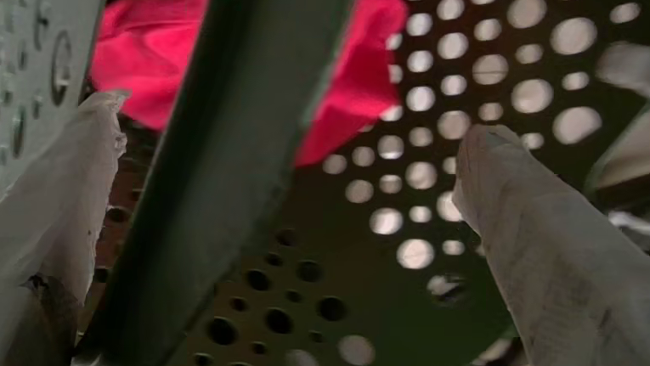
In camera coordinates, the spot at pixel (144, 81) has a depth of 314 mm.
Between the spot at pixel (439, 92) and the spot at pixel (618, 38), the one that lies farther from the camera is the spot at pixel (439, 92).
The 3D distance between the spot at pixel (618, 38) and the spot at pixel (649, 3) comes to 19 mm.
Seen from the camera, the spot at pixel (649, 3) lies at a depth of 275 mm.
The distance of the spot at pixel (431, 78) from the spot at pixel (439, 92) is about 10 mm.
The spot at pixel (431, 78) lies at roughly 334 mm from the camera.
The spot at pixel (408, 42) lies at a distance from the spot at pixel (473, 104) of about 54 mm.
The scene depth at the spot at pixel (473, 104) is 324 mm.
